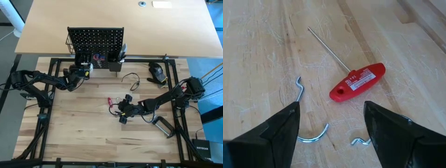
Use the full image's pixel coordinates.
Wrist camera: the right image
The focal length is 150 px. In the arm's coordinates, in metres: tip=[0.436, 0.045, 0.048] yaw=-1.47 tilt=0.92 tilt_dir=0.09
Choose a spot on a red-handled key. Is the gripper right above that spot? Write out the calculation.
Red-handled key: pixel (356, 79)
Spot straight below the gripper: (327, 129)
Error right in the image: about 0.032 m
Error up in the image: about 0.051 m
Image right, in the arm's axes = (cos(yaw), sin(yaw)) = (cos(-1.47), sin(-1.47)) = (0.101, -0.995)
Image up, in the arm's axes = (-sin(yaw), cos(yaw)) = (0.995, 0.101)
Move = error right * image right + error up * image up = 0.032 * (0.101, -0.995) + 0.051 * (0.995, 0.101) = (0.054, -0.027) m
New position = tip + move = (0.436, 0.045) + (0.054, -0.027) = (0.490, 0.018) m
Distance to move = sqrt(0.054^2 + (-0.027)^2) = 0.060 m
Lined up (within 0.02 m)? 0.060 >= 0.02, so no
